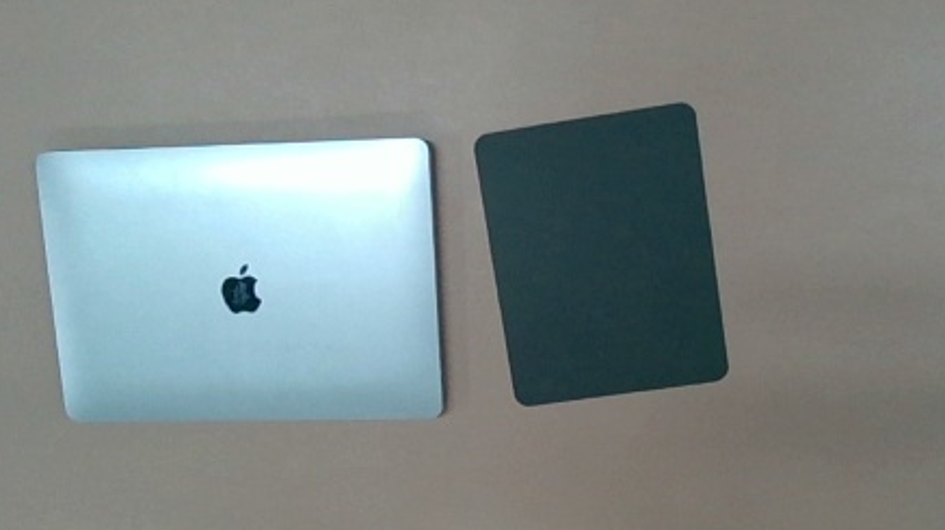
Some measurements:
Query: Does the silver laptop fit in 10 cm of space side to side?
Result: No
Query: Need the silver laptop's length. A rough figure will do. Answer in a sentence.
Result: In real life, the silver laptop is about 30 cm long.
